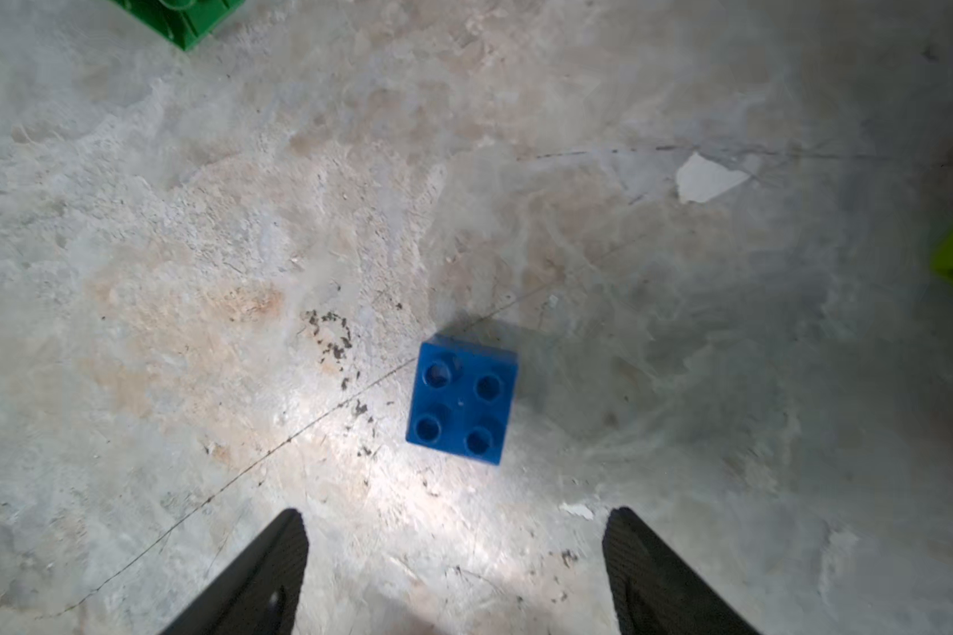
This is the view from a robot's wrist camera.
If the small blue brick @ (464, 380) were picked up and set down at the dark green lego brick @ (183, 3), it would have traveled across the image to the left.
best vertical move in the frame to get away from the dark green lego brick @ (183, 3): down
